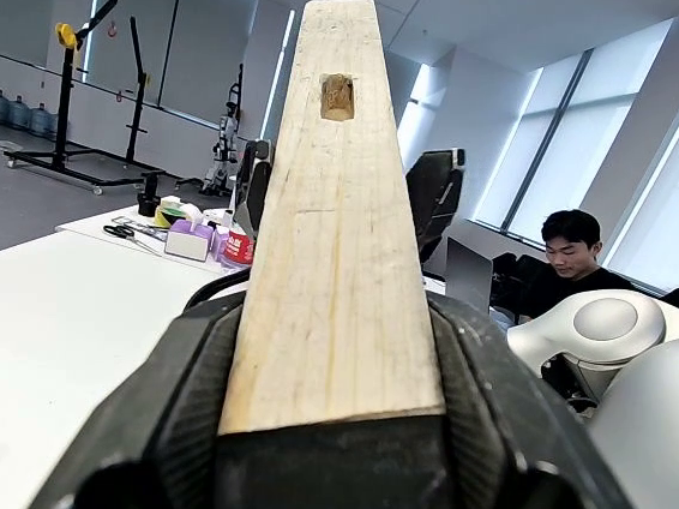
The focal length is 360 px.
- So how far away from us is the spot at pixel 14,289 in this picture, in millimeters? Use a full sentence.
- Relative to the camera, the spot at pixel 14,289 sits at a depth of 565 mm.
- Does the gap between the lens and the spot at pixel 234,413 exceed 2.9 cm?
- yes
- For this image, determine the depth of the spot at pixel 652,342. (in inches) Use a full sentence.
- The spot at pixel 652,342 appears at a camera distance of 9 in.
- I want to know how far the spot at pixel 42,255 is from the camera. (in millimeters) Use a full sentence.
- From the lens, the spot at pixel 42,255 is about 699 mm away.
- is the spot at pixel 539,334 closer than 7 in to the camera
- no
